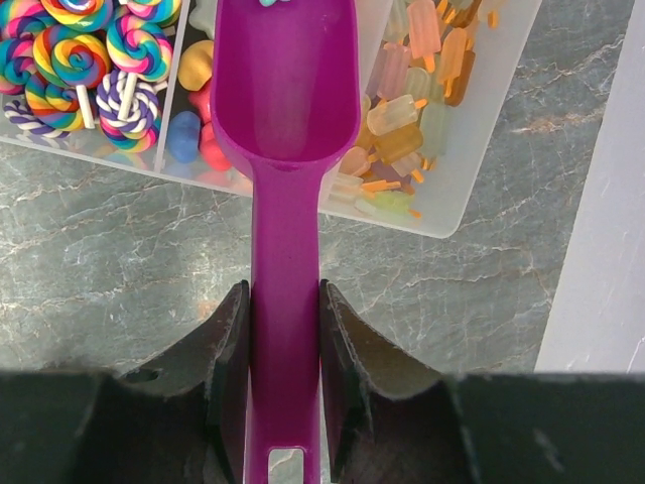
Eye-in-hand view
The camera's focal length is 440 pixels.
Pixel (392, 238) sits 0.279 metres from the camera.
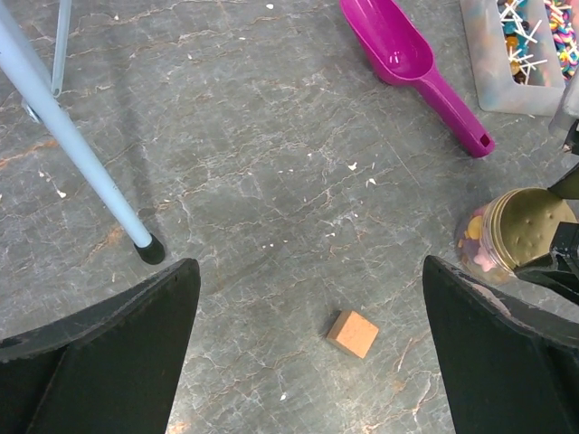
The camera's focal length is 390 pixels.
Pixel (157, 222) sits 0.353 metres from the camera.
